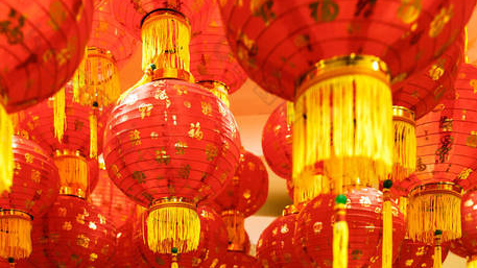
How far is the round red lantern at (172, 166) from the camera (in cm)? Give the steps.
Edge pixels: (168, 79), (168, 254)
Real span ≈ 36.5 cm
Apparent span = 254 − 79 = 175 px
Focal length ≈ 660 px
Depth = focal length × real span / apparent span = 660 × 36.5 / 175 = 137.7 cm
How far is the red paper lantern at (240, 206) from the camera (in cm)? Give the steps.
Edge pixels: (265, 164), (228, 242)
Real span ≈ 29.4 cm
Apparent span = √((265 − 228)² + (242 − 164)²) = 86 px
Depth = focal length × real span / apparent span = 660 × 29.4 / 86 = 225.6 cm
